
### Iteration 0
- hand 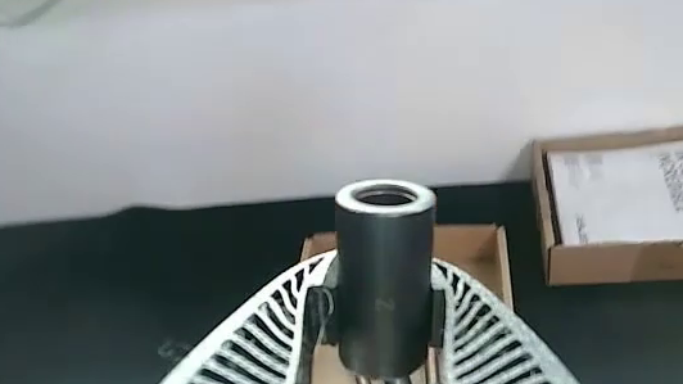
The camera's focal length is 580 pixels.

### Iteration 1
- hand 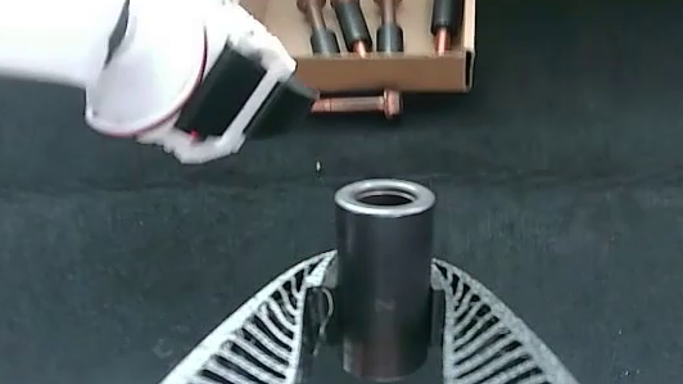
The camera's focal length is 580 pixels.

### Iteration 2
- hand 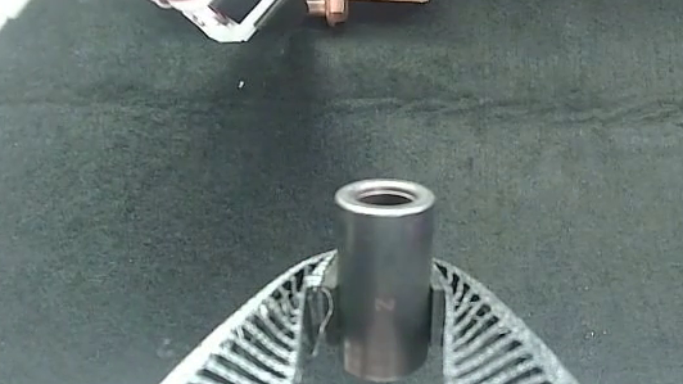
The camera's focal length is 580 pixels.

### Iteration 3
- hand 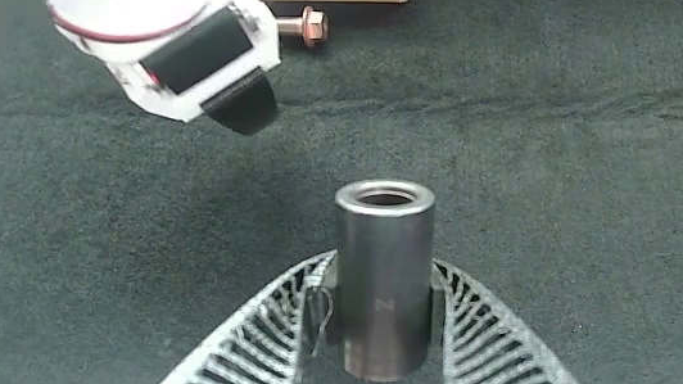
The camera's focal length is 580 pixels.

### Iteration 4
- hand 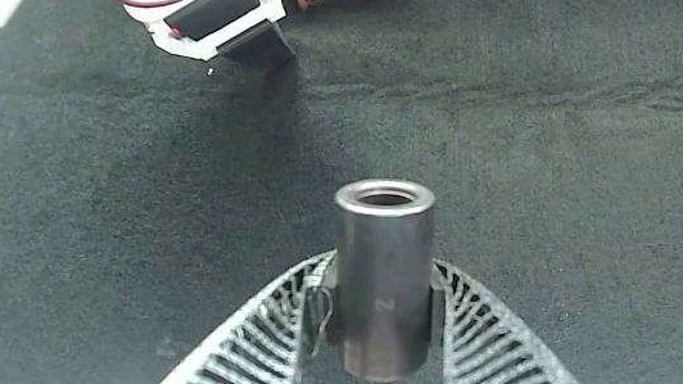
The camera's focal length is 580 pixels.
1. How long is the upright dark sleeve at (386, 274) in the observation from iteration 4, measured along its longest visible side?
Approximately 42 millimeters.
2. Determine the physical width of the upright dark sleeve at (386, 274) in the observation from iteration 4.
Approximately 19 millimeters.
